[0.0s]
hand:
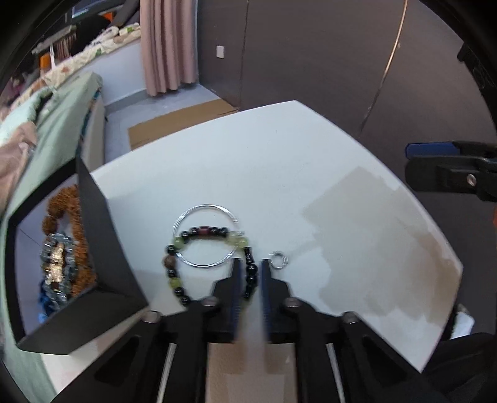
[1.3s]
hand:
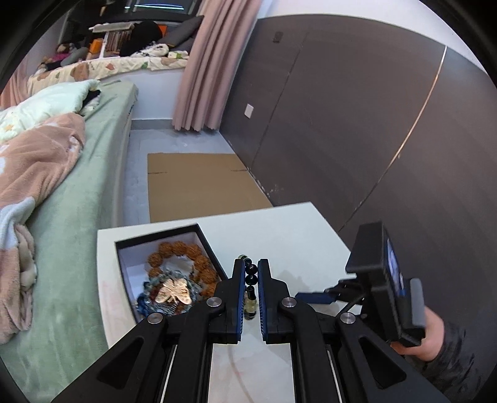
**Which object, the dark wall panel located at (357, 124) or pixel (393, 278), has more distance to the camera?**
the dark wall panel located at (357, 124)

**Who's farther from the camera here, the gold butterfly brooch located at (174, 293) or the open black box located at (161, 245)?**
the open black box

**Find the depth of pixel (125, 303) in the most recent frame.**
173 mm

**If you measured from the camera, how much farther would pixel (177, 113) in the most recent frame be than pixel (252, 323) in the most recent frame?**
1062 mm

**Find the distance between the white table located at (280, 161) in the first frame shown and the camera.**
185 mm

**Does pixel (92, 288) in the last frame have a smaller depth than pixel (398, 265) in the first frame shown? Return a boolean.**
false

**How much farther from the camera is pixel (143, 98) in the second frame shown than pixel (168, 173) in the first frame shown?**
985 mm

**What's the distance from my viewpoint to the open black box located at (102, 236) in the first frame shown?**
92 mm

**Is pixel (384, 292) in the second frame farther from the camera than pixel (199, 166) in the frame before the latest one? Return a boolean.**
false

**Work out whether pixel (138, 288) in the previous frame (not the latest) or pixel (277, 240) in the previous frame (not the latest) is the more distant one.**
pixel (277, 240) in the previous frame (not the latest)

